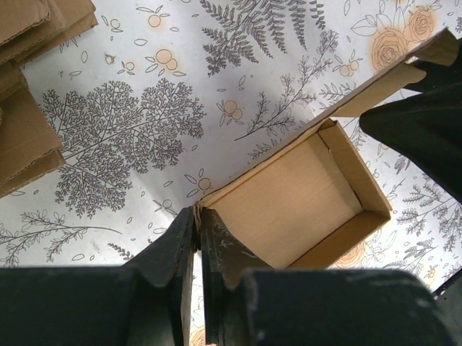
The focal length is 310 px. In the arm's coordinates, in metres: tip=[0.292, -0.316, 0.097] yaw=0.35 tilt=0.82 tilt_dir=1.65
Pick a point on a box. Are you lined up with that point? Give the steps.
Box: pixel (302, 205)
Going straight down, the gripper lands at: (171, 191)
Offset right in the image ≈ 0.106 m
Offset up in the image ≈ -0.014 m
Image right, in the arm's axes = (cos(yaw), sin(yaw)) = (cos(0.35), sin(0.35)) = (0.939, 0.343)
Image up, in the arm's axes = (-sin(yaw), cos(yaw)) = (-0.343, 0.939)
Move = offset right × image right + offset up × image up = 0.106 × (0.939, 0.343) + (-0.014) × (-0.343, 0.939) = (0.104, 0.023) m
New position = tip + move = (0.292, -0.316) + (0.104, 0.023) = (0.396, -0.293) m
Length of the move = √(0.104² + 0.023²) = 0.107 m
Lined up (within 0.02 m)? 0.107 ≥ 0.02, so no
